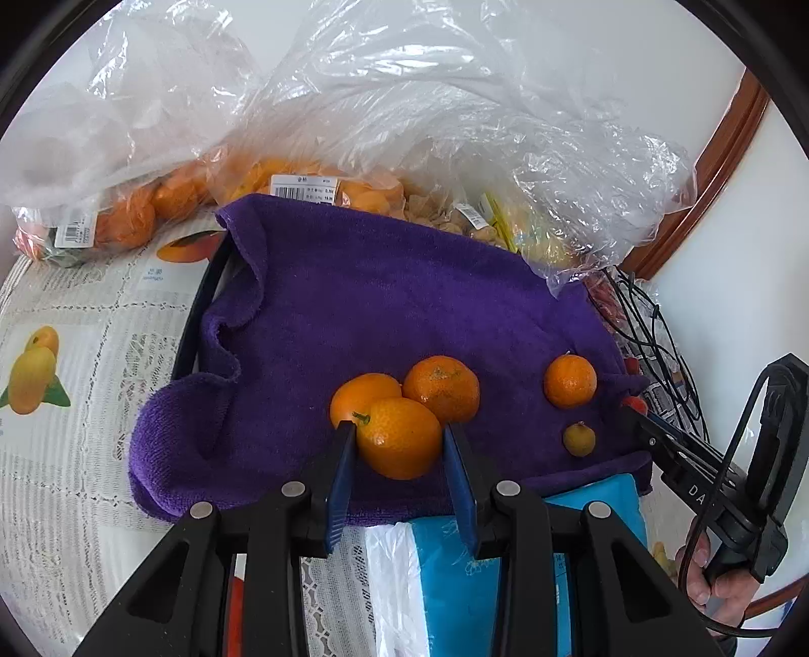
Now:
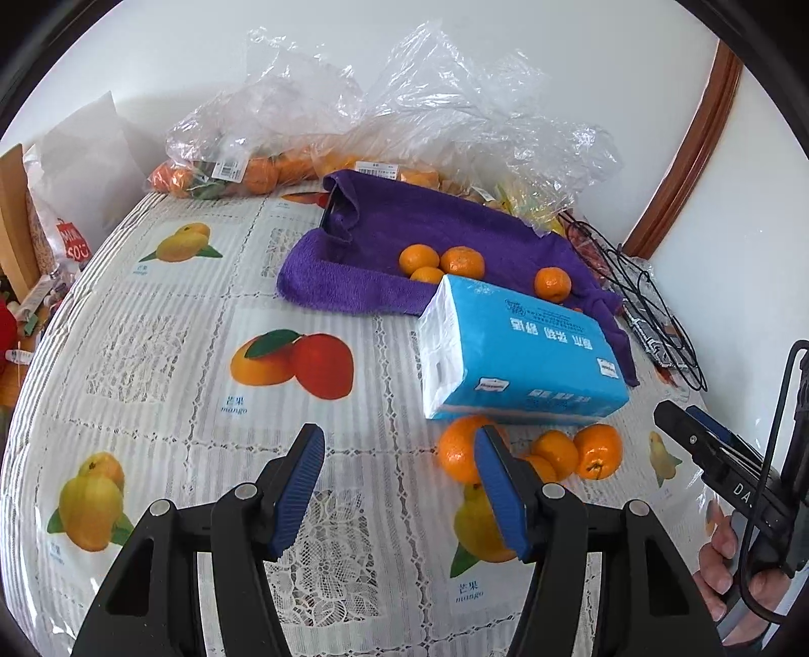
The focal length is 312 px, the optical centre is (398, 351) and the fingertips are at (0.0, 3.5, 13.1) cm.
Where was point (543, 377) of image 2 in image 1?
out of view
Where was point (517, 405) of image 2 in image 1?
out of view
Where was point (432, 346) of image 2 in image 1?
[387, 603]
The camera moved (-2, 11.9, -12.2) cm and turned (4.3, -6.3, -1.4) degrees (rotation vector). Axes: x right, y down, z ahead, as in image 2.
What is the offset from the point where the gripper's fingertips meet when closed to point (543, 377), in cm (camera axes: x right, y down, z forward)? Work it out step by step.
Same point in image 1: out of view, so can't triangulate
Depth by eye ≈ 17.1 cm
Right of the camera ≈ 8.6 cm
Down from the camera ≈ 1.5 cm
Offset = (right, down, depth) - fingertips = (8.6, 1.5, 17.1) - (0.0, 3.5, 13.1) = (8.6, -2.0, 4.0) cm
Is that point where the fingertips would close? no
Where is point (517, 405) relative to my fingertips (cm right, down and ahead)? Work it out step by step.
Same point in image 1: out of view, so can't triangulate
Depth by eye ≈ 18.5 cm
Right of the camera ≈ 7.5 cm
Down from the camera ≈ 3.4 cm
Offset = (right, down, depth) - fingertips = (7.5, 3.4, 18.5) - (0.0, 3.5, 13.1) = (7.5, -0.1, 5.4) cm
Is that point where the fingertips would close? no
